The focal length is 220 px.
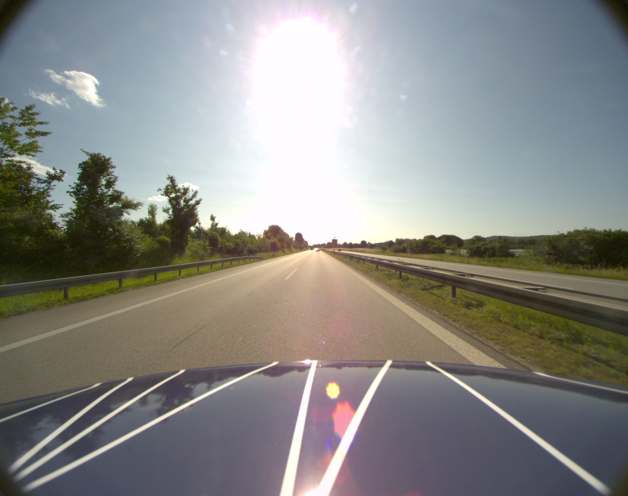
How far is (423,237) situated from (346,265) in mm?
42298

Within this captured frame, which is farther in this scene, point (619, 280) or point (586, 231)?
point (586, 231)

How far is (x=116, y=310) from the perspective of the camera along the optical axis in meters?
6.52

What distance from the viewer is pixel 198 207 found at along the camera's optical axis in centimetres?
2189

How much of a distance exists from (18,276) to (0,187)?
5.56 metres

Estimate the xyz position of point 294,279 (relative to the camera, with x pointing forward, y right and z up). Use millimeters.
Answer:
(11603, -1103, -1544)

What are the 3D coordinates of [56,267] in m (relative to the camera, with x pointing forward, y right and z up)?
(10.48, -12.28, -0.83)

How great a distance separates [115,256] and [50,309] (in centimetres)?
780

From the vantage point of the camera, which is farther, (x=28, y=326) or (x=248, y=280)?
(x=248, y=280)

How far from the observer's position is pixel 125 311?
6.38 meters

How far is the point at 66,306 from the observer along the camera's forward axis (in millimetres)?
6971

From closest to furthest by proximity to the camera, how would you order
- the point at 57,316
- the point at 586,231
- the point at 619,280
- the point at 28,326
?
the point at 28,326 → the point at 57,316 → the point at 619,280 → the point at 586,231

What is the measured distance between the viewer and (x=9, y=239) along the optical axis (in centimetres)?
891

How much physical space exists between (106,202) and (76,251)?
3448 mm

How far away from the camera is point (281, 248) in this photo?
7370 centimetres

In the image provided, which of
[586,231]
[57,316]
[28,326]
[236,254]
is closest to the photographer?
[28,326]

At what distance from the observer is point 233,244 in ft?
112

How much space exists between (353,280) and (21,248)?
1470 cm

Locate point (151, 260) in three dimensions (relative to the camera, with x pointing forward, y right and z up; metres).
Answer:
(16.44, -12.24, -0.76)

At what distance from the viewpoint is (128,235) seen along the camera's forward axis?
13.0m

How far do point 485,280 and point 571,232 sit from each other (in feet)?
71.4

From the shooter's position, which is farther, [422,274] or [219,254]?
[219,254]

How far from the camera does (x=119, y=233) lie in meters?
13.2
